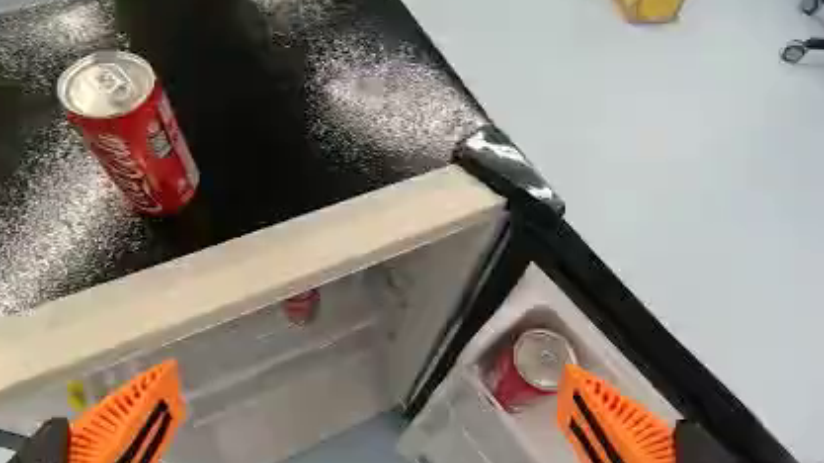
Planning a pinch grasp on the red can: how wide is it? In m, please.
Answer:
0.058 meters
